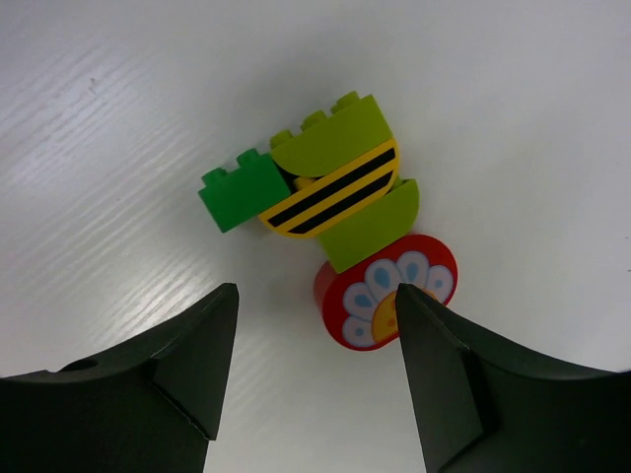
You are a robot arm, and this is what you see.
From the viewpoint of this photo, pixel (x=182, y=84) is 0.173 m away.
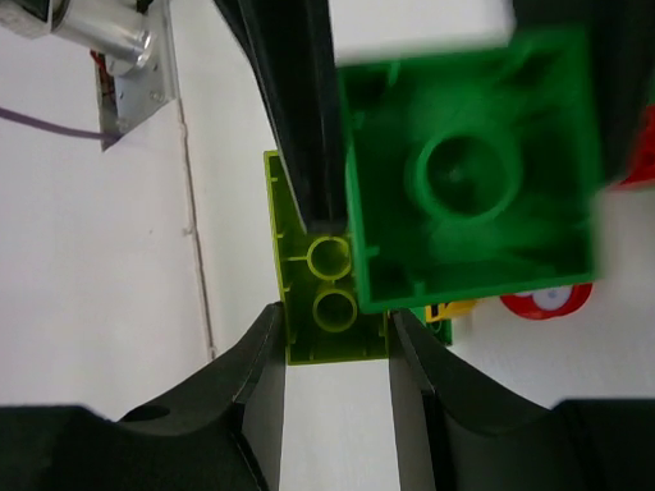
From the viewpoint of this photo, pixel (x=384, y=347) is 0.149 m away.
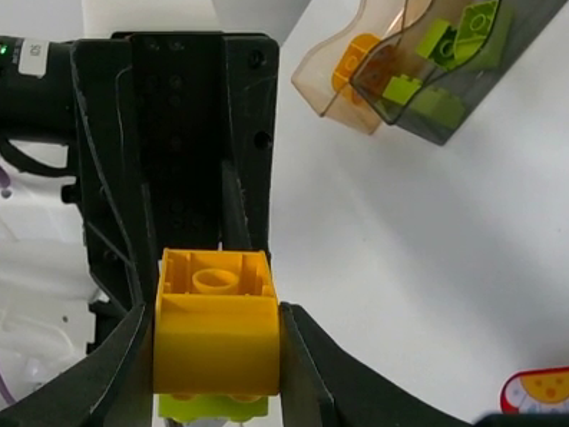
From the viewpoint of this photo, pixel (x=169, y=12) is 0.236 m away.
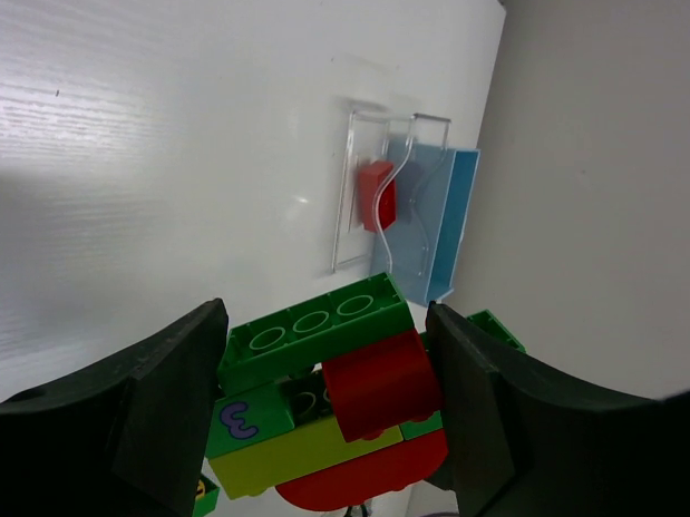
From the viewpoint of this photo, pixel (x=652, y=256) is 0.616 m away.
